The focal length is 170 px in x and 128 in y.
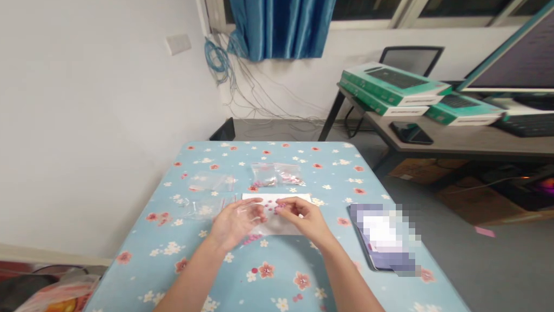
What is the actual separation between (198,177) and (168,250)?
237 millimetres

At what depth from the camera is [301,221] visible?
0.29 metres

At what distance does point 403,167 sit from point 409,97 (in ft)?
2.94

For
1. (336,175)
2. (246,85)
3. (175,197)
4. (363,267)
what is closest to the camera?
(363,267)

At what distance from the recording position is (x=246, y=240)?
0.946 feet

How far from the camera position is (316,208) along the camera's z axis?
31.3cm

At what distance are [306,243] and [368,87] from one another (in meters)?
0.88

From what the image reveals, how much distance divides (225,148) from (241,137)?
4.325 feet

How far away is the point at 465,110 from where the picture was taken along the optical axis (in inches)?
26.90

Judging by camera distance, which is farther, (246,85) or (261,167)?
(246,85)

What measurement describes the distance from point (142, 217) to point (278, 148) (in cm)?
46.4

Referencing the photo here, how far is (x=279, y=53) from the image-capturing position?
1.63 metres

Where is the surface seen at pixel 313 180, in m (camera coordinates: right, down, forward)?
(0.097, 0.090, 0.488)

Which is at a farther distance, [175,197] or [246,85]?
[246,85]

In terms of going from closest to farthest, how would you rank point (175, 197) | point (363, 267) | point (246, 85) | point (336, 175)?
point (363, 267)
point (175, 197)
point (336, 175)
point (246, 85)

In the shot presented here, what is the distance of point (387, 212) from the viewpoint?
1.422 feet

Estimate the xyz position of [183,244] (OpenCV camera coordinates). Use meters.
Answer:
(-0.188, 0.238, 0.302)

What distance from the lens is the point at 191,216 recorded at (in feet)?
1.15

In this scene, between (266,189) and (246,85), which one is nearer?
(266,189)

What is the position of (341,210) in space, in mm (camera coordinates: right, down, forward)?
(146, 171, 410)

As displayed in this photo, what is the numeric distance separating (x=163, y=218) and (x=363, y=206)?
18.57 inches

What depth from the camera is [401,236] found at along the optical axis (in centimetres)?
34.9

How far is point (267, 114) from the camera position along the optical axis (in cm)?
217.2
